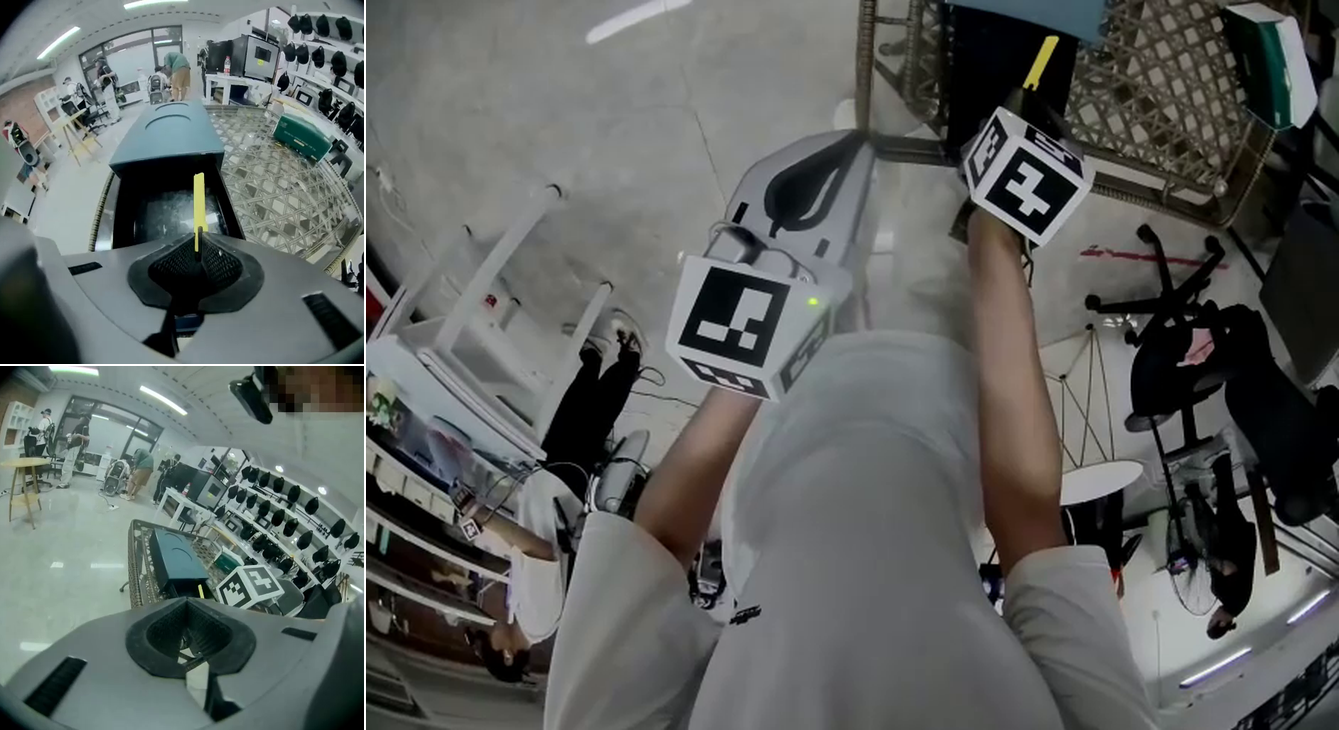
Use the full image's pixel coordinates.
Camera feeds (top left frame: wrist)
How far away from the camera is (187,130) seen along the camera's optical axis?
6.00 inches

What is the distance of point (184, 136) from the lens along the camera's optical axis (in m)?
0.143

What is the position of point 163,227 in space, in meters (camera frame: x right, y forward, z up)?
(-0.027, 0.146, -0.065)

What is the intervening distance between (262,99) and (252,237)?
1478 millimetres

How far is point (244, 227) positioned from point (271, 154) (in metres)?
0.207

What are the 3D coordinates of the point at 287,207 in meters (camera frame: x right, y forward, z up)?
(0.183, 0.132, -0.046)

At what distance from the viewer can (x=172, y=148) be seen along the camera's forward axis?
0.421ft

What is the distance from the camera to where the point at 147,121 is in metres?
0.195

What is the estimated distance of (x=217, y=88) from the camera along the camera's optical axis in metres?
2.309

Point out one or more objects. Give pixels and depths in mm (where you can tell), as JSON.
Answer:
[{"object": "utility knife", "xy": [199, 202]}, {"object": "box", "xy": [171, 135], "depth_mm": 149}, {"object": "mesh table", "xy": [287, 184]}]

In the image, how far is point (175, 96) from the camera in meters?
2.258

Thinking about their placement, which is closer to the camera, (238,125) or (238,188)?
(238,188)

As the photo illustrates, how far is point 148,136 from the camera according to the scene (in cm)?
15.7

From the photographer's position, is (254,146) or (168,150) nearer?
(168,150)

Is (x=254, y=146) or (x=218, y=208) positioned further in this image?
(x=254, y=146)

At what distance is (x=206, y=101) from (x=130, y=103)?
3349mm

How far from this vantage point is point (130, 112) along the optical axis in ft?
8.681

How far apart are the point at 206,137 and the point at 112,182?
0.660 feet
